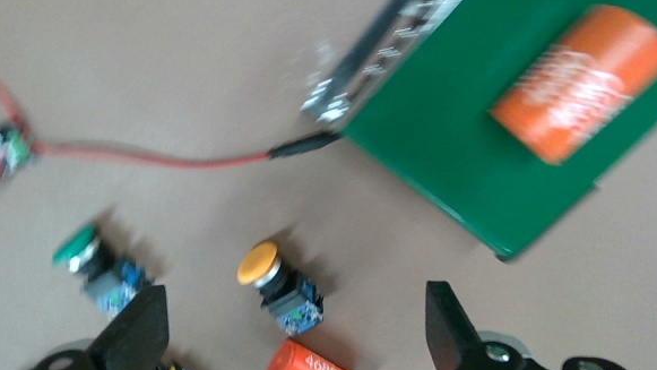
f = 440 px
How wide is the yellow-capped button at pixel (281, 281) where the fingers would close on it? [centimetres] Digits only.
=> 4.3
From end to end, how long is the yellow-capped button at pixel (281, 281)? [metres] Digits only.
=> 0.083
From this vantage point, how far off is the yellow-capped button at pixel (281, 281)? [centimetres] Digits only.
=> 35.9
